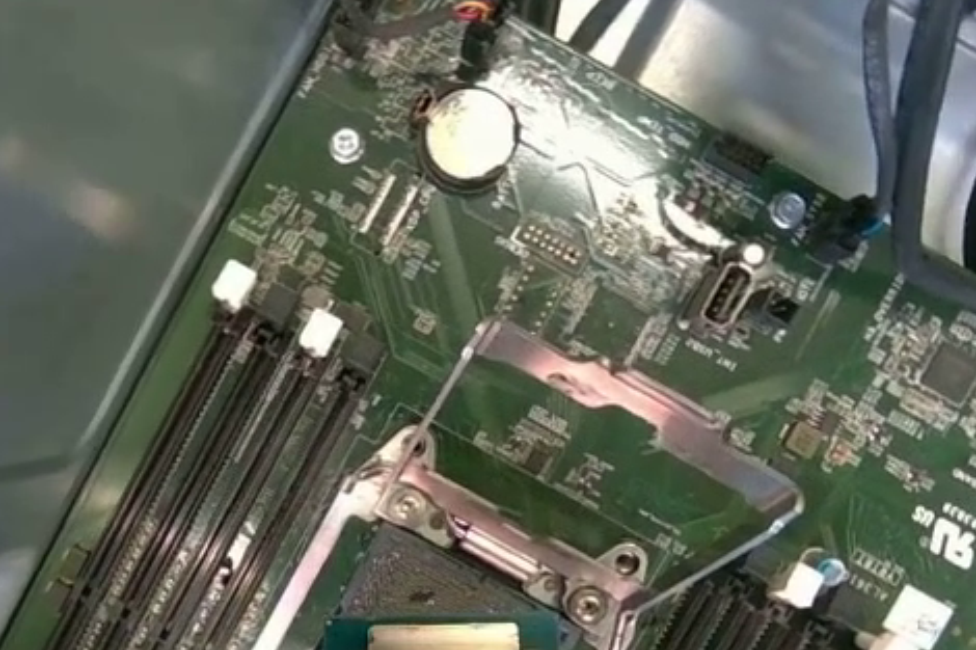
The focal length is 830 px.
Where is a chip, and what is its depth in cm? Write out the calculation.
Position in the image: (954, 370)
Edge pixels: (937, 396), (965, 352)
Apparent span = sqrt((965 - 937)^2 + (396 - 352)^2) = 52 px
True span ≈ 1.2 cm
Depth = focal length * true span / apparent span = 830 * 1.2 / 52 = 19.2 cm
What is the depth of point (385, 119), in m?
0.186
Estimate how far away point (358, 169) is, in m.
0.186
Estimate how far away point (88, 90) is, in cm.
11.3
